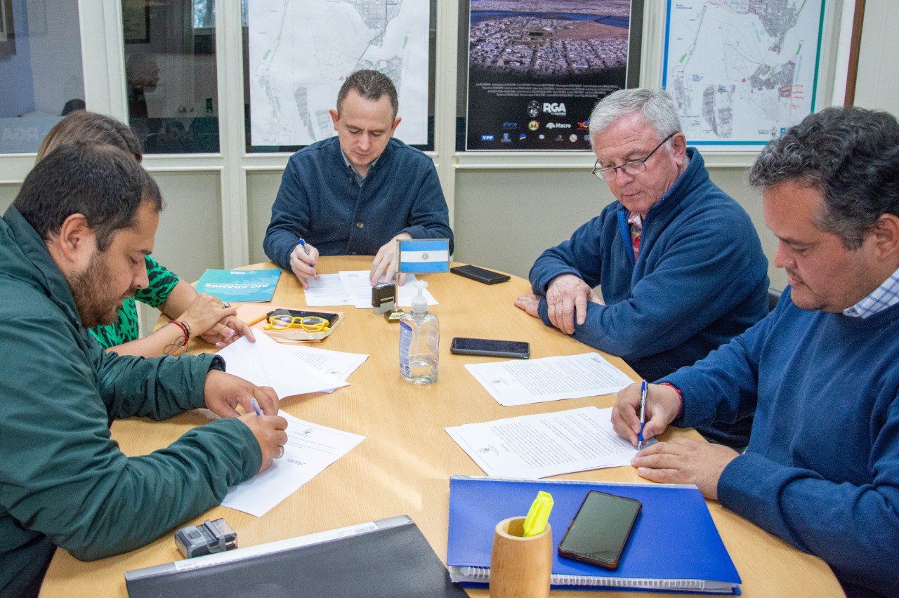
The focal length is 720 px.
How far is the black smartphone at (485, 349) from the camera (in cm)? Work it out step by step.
Edges: (450, 345), (529, 350)
Actual size parallel to the image plane ≈ 19.9 cm
Size in the image = √((529 - 450)² + (350 - 345)²) = 79 px
Depth = focal length · actual size / size in the image = 720 · 19.9 / 79 = 181.4 cm
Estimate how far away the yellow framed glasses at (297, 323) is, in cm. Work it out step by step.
Edges: (267, 321), (329, 324)
Actual size parallel to the image plane ≈ 16.9 cm
Size in the image = √((329 - 267)² + (324 - 321)²) = 62 px
Depth = focal length · actual size / size in the image = 720 · 16.9 / 62 = 196.3 cm
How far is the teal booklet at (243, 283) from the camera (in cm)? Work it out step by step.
Edges: (194, 286), (276, 285)
Actual size parallel to the image plane ≈ 26.9 cm
Size in the image = √((276 - 194)² + (286 - 285)²) = 82 px
Depth = focal length · actual size / size in the image = 720 · 26.9 / 82 = 236.2 cm
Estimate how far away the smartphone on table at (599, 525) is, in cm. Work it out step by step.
Edges: (613, 494), (585, 562)
Actual size parallel to the image plane ≈ 10.2 cm
Size in the image = √((613 - 585)² + (562 - 494)²) = 74 px
Depth = focal length · actual size / size in the image = 720 · 10.2 / 74 = 99.2 cm
